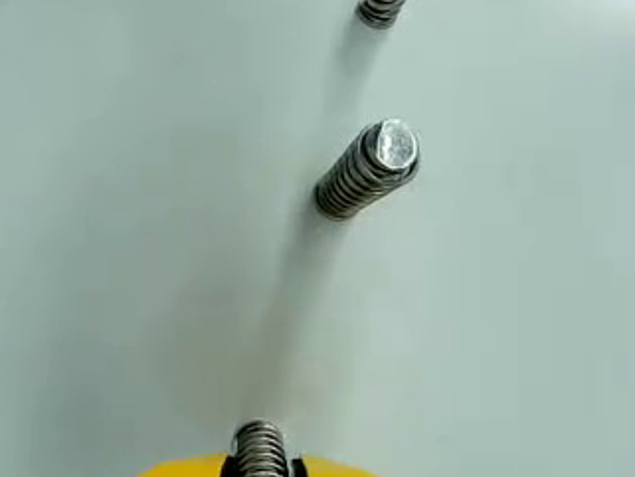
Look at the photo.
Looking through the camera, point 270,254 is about 0.139m away.
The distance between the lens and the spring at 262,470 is 0.094m.
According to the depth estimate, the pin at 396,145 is 0.089m from the camera.
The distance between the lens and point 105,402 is 0.123m.
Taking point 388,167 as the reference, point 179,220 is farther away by 0.046m.
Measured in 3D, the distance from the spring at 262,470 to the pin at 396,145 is 0.084m.
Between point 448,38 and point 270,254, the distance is 0.120m.
